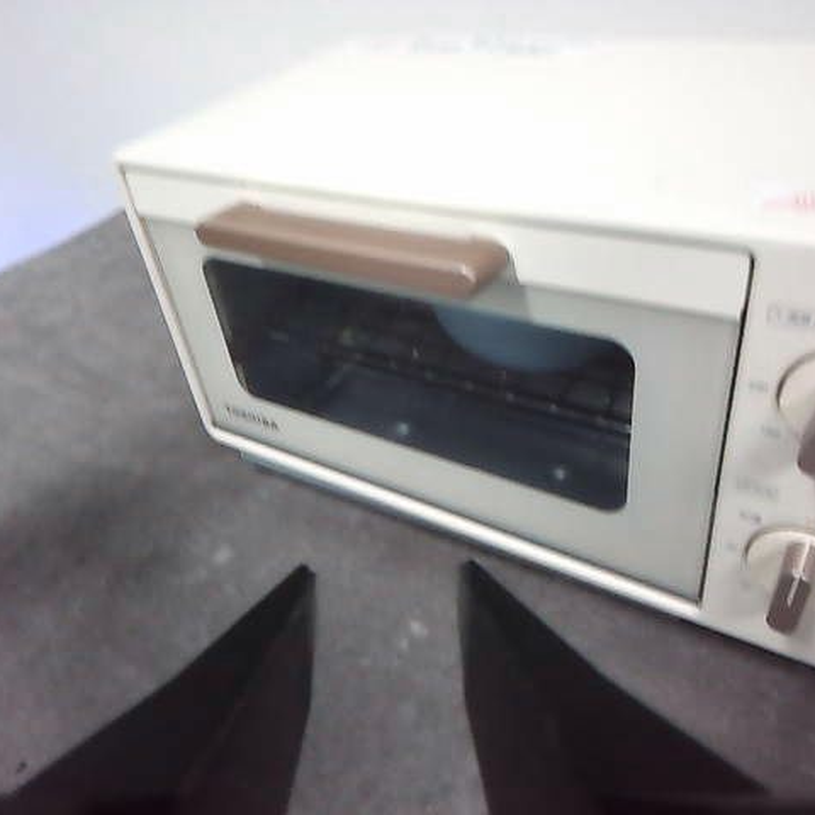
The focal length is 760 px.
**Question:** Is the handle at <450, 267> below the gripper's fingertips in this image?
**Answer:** no

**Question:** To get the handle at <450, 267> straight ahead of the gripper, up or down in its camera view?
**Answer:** up

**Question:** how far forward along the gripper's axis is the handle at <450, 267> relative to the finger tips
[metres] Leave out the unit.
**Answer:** 0.159

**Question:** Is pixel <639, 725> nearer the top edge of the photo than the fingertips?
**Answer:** no

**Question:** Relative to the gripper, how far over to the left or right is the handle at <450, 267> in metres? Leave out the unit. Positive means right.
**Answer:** 0.022

